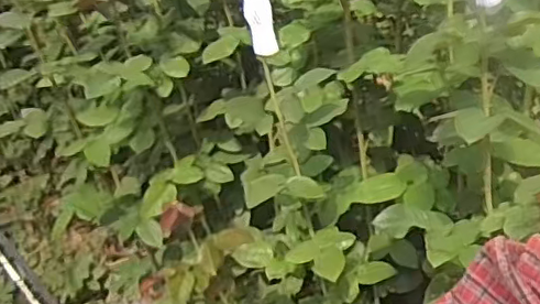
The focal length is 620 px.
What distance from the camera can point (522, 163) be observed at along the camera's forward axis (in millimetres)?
527

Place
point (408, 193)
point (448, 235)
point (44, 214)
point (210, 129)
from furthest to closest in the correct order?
point (44, 214) → point (210, 129) → point (408, 193) → point (448, 235)

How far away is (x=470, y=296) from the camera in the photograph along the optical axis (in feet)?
0.90

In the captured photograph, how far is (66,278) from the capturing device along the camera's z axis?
1.83 m

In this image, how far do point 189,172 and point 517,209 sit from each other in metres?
0.60

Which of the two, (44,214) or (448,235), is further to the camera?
(44,214)

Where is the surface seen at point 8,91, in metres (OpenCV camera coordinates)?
(-0.754, -0.182, 2.001)

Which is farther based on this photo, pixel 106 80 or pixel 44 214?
pixel 44 214

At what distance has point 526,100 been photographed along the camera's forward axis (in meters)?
0.67

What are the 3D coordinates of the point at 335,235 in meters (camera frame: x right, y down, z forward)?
(0.076, 0.094, 0.706)

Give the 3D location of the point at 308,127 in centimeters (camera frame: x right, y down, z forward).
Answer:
(4.2, -2.6, 65.5)

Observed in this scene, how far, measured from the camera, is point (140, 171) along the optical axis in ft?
4.58

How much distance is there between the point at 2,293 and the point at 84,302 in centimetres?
23.6

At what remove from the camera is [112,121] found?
0.99m

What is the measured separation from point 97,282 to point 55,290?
139 millimetres

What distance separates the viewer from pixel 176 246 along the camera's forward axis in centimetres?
116.3

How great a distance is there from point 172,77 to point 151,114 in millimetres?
91

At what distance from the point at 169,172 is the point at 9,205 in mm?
1447

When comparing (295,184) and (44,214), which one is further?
(44,214)

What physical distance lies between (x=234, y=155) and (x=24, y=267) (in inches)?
43.94

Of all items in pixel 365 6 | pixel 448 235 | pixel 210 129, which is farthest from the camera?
pixel 210 129

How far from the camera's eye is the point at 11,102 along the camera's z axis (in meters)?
2.02

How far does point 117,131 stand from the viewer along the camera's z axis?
3.274 ft
